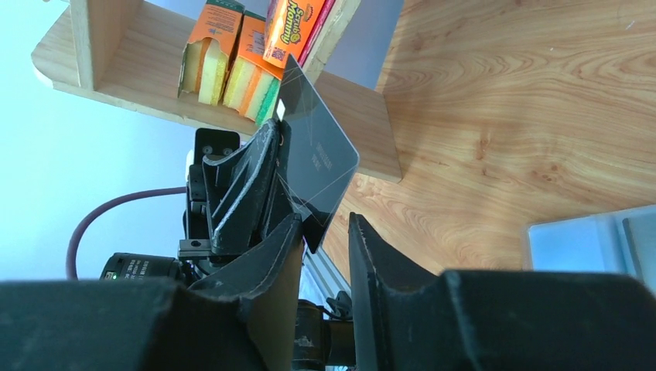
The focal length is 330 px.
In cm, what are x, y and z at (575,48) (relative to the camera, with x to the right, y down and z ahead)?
(23.9, -12.9, 31.2)

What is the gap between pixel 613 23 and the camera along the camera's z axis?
28.7 cm

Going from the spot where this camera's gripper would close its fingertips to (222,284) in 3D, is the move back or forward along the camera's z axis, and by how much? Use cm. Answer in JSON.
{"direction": "back", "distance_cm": 7.6}

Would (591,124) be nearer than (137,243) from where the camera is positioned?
Yes

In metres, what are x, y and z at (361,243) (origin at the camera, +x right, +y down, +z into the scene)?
(0.012, 0.019, 0.106)

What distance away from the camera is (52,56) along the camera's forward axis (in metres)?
0.356

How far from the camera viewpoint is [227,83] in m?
0.403

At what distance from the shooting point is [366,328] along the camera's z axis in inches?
3.01

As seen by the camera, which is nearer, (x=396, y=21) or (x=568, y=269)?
(x=568, y=269)

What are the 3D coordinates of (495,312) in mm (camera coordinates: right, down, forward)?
(16, 12, 31)

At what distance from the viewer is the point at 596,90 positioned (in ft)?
0.940

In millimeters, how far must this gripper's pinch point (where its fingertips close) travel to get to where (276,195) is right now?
45

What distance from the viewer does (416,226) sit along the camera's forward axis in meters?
0.458

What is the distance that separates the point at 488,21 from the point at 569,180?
24.9cm

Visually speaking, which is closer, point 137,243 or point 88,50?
point 88,50

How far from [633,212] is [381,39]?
1.895ft

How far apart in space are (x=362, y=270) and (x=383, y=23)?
0.710 m

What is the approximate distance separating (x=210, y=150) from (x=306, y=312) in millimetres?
268

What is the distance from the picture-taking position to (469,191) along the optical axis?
0.390 meters

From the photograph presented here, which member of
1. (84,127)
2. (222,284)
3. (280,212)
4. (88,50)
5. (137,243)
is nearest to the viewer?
(222,284)

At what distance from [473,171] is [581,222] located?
0.139m

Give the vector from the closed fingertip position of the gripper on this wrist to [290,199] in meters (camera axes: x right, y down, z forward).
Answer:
(-0.012, -0.009, 0.028)

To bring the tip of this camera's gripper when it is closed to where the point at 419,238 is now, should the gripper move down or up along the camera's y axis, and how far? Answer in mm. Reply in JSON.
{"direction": "down", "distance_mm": 56}

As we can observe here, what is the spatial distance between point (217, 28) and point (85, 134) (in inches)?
13.97

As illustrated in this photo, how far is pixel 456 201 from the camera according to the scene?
40.3 centimetres

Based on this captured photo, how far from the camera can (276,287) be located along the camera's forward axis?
3.09 inches

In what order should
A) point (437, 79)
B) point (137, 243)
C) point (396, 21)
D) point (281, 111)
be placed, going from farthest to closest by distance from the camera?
point (396, 21) > point (137, 243) > point (437, 79) > point (281, 111)
